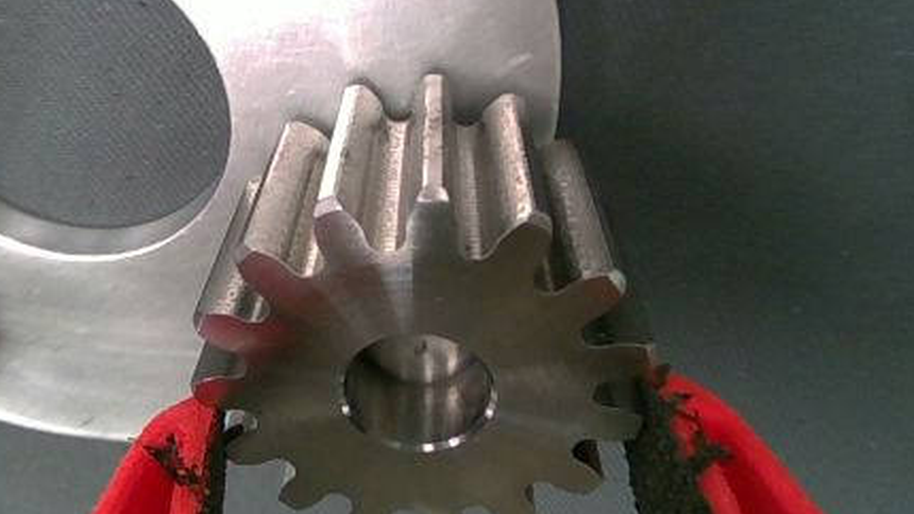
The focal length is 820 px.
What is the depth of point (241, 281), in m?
0.083
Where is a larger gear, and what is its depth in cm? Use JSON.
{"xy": [411, 281], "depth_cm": 7.7}
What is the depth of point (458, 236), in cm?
7.6
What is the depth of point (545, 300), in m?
0.077
